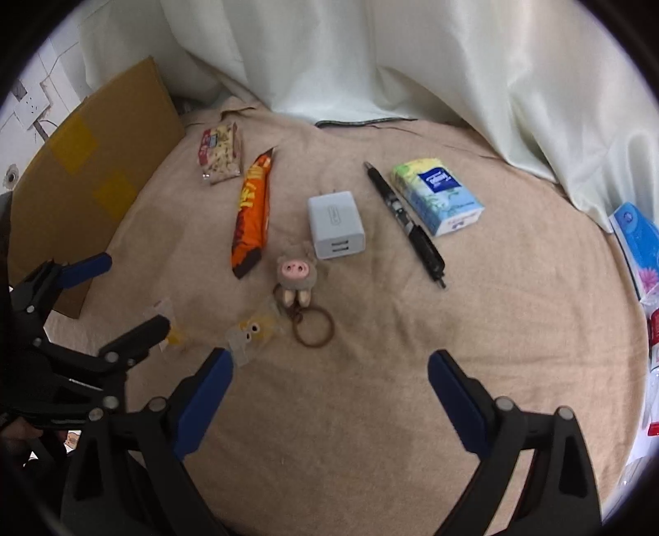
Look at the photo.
- Point to a snack packet. Answer in JSON.
- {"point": [220, 153]}
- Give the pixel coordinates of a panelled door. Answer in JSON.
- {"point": null}
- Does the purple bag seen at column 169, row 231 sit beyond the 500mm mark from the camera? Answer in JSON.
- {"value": null}
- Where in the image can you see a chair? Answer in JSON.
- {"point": null}
- how far away is the orange bar from the camera in this shot
Answer in mm. Answer in JSON.
- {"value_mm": 197}
- How far does pixel column 461, row 205 lie from the point of view of this shot? Answer in mm. Answer in JSON.
- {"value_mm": 169}
- Tell me the distance between the camera and pixel column 206, row 323. Answer in mm. Answer in JSON.
- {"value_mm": 180}
- Locate the white charger and estimate the distance from the camera (mm). Answer in JSON.
- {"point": [335, 225], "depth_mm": 177}
